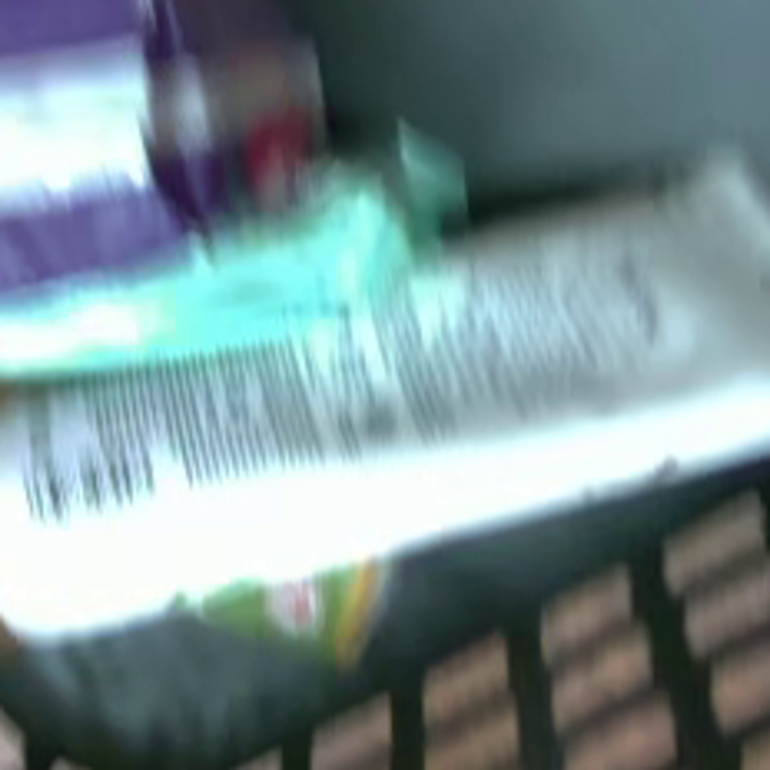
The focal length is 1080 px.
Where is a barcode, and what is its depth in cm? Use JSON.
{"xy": [81, 486], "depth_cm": 21.8}
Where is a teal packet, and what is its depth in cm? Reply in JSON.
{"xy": [287, 270], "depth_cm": 22.1}
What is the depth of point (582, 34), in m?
0.268
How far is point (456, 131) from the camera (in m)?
0.276
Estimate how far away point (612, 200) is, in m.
0.274
